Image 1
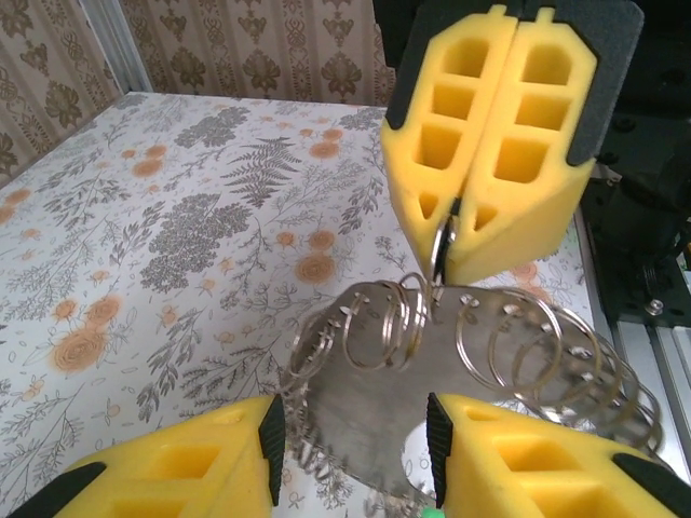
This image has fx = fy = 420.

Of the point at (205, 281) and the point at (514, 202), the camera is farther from the point at (205, 281).
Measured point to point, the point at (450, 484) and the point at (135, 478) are 5.3 centimetres apart.
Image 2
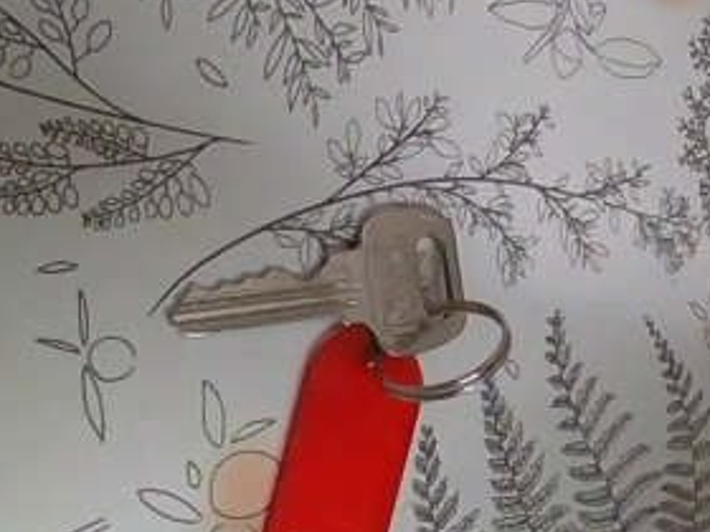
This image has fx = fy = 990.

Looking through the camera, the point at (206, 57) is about 14.8 centimetres away.
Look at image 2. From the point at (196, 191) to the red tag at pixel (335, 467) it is 5.0 centimetres.
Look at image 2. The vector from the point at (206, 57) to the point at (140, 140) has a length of 1.6 centimetres.
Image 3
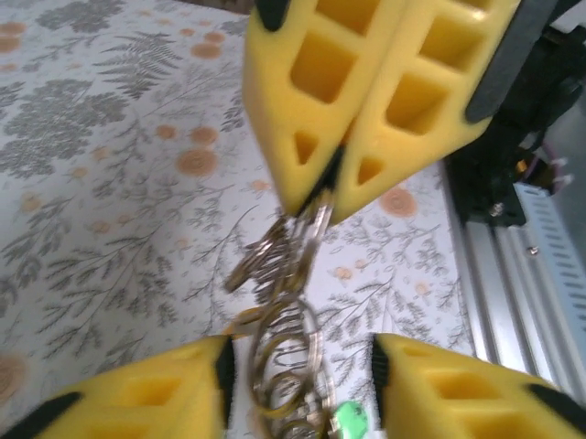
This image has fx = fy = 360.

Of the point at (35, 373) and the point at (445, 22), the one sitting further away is the point at (35, 373).
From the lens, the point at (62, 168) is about 32.1 centimetres away.
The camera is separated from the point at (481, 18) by 6.5 centimetres.
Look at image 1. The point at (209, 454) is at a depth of 7.2 centimetres.
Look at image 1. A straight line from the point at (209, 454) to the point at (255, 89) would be 76.4 centimetres long.
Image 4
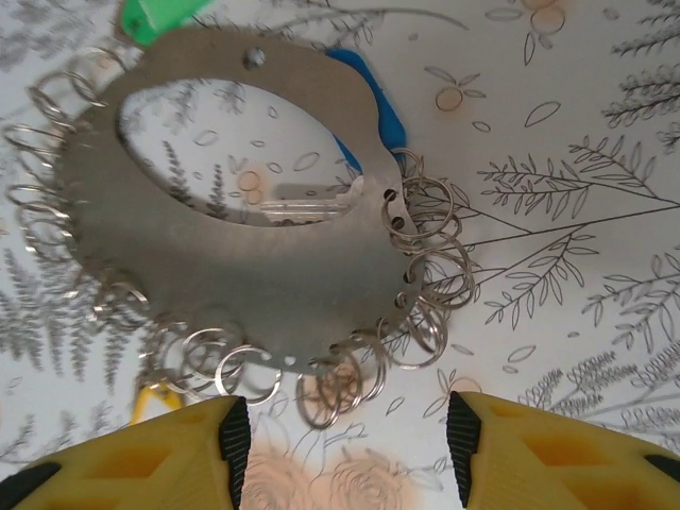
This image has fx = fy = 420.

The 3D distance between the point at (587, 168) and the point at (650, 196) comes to 1.9 centimetres.
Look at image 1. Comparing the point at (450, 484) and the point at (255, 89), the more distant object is the point at (255, 89).
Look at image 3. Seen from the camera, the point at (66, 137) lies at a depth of 34.6 centimetres.
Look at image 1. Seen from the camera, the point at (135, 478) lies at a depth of 6.0 centimetres.
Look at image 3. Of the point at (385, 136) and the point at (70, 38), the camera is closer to the point at (385, 136).
